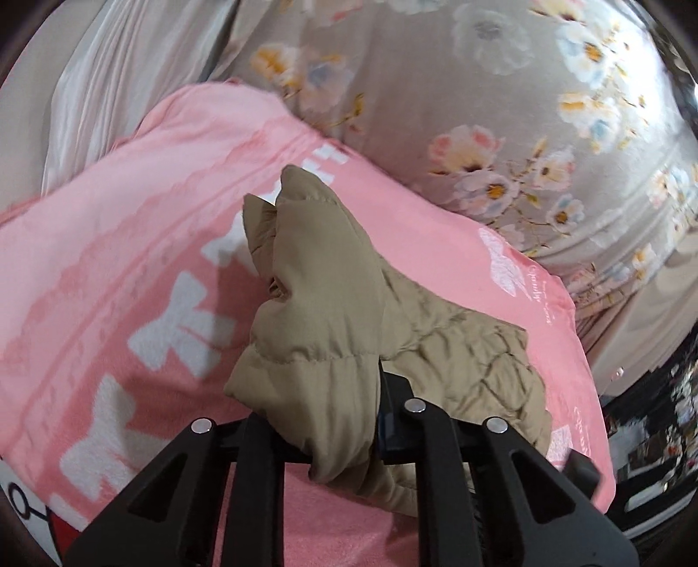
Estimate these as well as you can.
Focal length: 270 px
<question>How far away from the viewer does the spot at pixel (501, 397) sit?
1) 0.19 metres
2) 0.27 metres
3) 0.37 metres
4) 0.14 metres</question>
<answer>2)</answer>
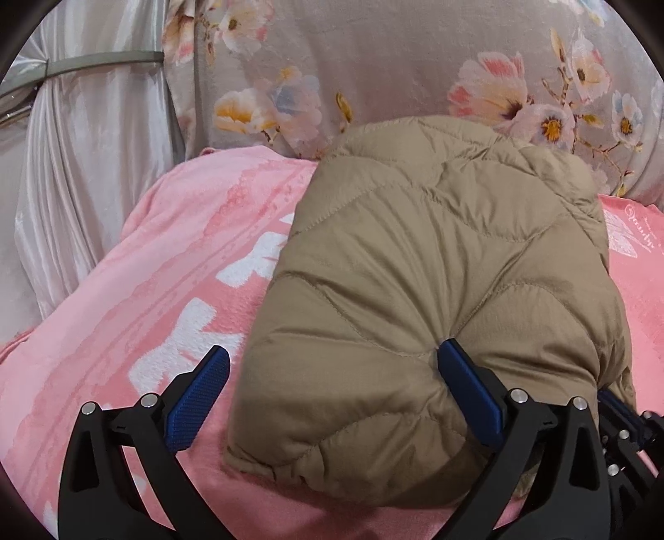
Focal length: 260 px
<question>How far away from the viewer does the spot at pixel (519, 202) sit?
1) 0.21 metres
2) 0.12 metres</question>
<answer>2)</answer>
